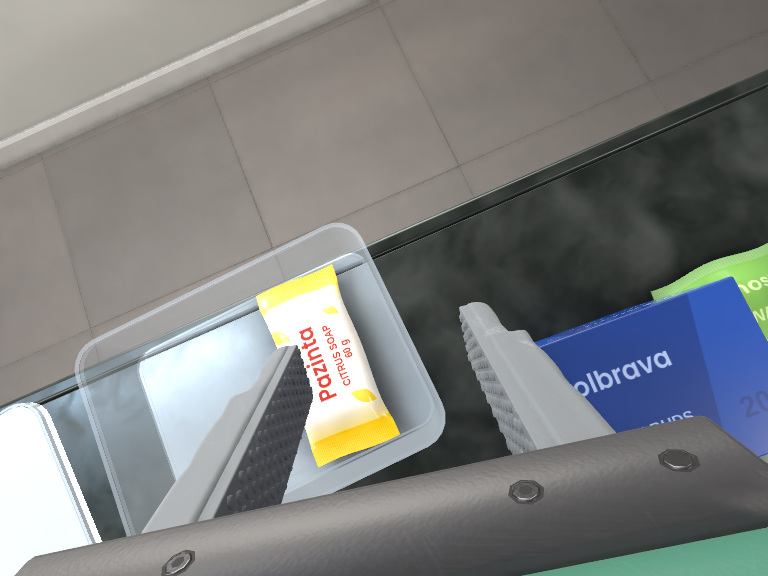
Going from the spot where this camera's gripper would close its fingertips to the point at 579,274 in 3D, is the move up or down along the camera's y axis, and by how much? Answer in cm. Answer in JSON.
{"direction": "up", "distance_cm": 3.5}

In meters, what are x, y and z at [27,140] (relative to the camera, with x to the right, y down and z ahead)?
(-1.184, -0.490, 1.527)

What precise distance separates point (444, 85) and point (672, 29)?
28.52 inches

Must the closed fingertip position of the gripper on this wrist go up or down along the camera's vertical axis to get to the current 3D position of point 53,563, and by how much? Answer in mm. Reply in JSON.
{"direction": "down", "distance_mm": 18}

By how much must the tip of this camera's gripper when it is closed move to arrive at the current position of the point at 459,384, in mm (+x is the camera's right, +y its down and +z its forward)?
(49, 37, 118)

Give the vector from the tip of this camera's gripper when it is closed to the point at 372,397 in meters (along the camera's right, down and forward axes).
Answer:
(-0.007, 0.042, 0.099)

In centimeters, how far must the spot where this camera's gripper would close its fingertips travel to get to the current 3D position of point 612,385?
9.8

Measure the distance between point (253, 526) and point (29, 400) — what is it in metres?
0.353

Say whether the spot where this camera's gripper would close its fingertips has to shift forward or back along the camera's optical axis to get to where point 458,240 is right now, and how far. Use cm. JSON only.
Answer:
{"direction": "forward", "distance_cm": 13.4}

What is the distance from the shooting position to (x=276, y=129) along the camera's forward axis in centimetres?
151.9

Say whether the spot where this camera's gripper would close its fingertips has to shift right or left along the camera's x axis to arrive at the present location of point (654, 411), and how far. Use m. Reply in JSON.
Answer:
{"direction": "right", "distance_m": 0.112}

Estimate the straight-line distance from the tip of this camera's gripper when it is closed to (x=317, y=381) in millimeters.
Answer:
115

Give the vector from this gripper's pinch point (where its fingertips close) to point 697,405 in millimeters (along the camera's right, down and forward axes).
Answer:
(128, 22, 5)

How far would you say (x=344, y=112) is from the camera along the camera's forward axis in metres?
1.504

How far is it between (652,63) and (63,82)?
5.929 feet

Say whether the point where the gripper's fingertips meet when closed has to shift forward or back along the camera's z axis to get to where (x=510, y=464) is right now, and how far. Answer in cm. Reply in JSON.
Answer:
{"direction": "back", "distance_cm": 11.5}

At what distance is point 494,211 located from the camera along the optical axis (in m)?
0.319

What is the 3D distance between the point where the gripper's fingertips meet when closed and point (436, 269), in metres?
0.142

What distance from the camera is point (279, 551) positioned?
0.209 feet

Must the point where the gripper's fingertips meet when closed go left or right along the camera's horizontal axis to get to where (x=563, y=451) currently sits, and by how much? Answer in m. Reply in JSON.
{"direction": "right", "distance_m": 0.027}
